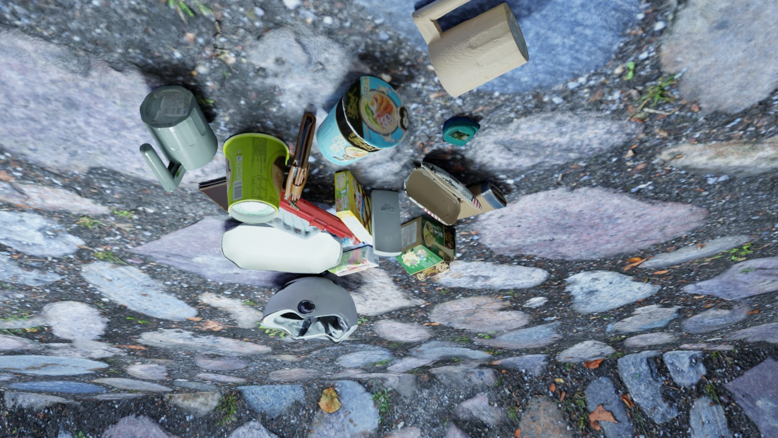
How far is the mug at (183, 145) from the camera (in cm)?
81.6
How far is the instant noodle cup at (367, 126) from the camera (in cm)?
83.6
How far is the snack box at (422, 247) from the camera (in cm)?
124.7
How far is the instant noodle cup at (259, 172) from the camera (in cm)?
93.2
